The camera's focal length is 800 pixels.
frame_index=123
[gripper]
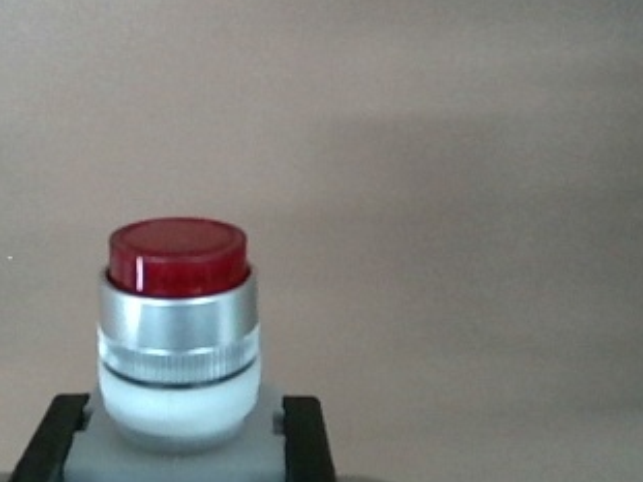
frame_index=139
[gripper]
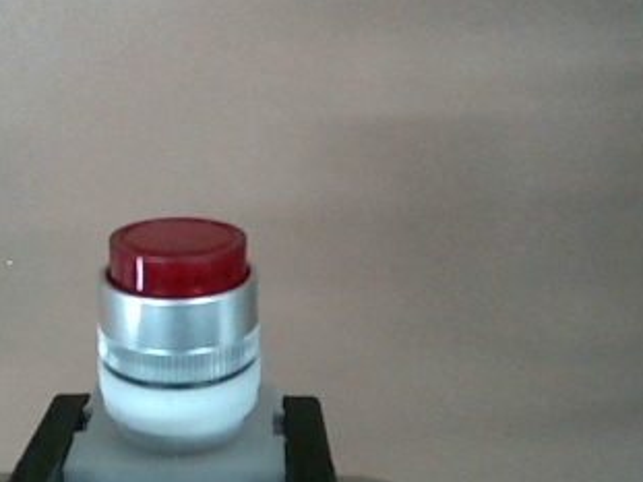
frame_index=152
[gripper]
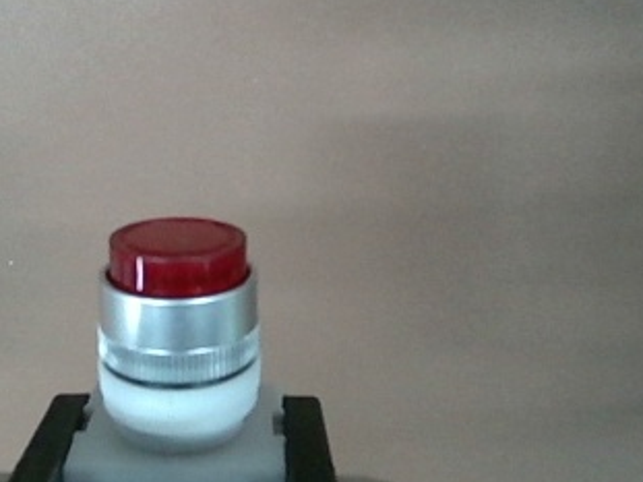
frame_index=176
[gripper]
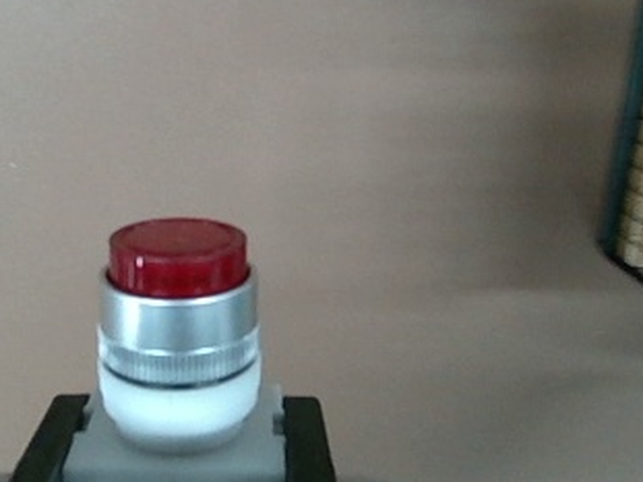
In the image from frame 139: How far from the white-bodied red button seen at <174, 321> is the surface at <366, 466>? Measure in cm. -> About 21.7 centimetres, straight-line.
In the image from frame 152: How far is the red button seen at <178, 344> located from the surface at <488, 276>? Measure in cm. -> roughly 19.3 centimetres
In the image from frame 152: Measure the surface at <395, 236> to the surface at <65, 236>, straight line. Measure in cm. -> About 12.0 centimetres.
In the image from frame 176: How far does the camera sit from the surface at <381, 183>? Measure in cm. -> It's about 44.1 centimetres away.
